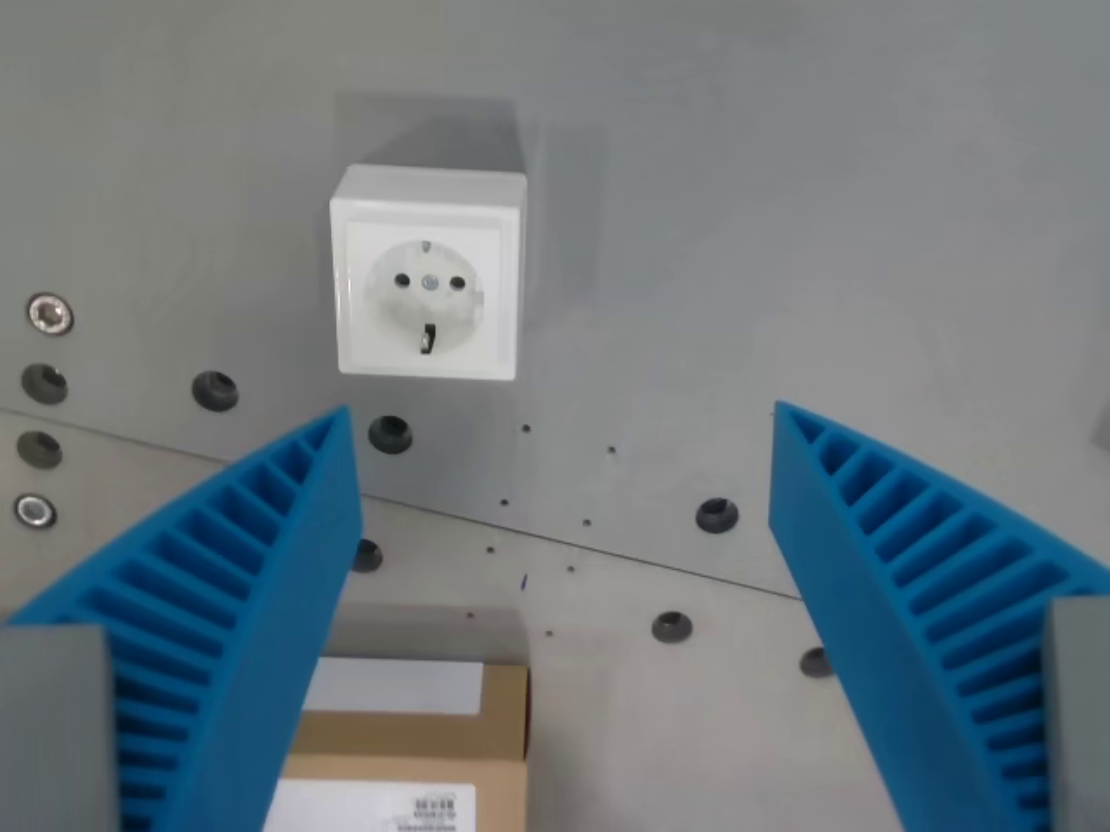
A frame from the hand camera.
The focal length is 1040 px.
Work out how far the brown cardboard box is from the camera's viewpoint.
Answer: 427 millimeters.
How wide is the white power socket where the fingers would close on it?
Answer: 61 millimeters.
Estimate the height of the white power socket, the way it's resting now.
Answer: 49 millimeters.
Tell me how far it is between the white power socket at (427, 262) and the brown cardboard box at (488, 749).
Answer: 201 millimeters.
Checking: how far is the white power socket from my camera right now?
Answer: 355 millimeters.
